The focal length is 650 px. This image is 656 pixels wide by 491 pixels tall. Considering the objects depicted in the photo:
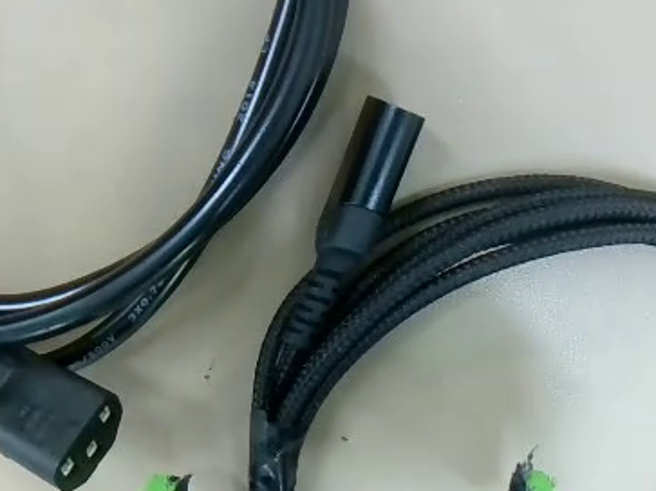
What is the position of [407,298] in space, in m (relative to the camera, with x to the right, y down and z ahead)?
(0.017, 0.011, 0.138)

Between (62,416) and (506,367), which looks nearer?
(62,416)

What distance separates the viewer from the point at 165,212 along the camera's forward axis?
14.3 cm

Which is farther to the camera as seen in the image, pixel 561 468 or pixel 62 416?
pixel 561 468

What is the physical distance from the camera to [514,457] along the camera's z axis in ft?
0.52

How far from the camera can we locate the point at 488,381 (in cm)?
15.3

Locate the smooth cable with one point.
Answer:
(264, 98)

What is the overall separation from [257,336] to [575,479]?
0.310 feet

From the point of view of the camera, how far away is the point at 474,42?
135 millimetres

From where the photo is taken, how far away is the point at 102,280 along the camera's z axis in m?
0.13

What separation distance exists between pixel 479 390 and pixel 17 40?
13.8cm

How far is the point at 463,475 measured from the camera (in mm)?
160

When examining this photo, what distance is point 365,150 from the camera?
0.13 metres

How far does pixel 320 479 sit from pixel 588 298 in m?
0.08

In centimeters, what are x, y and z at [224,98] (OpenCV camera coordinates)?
(-2.2, -3.2, 13.8)

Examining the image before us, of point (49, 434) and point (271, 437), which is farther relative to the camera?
point (271, 437)

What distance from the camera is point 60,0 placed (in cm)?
13.2

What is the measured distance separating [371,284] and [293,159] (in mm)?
32
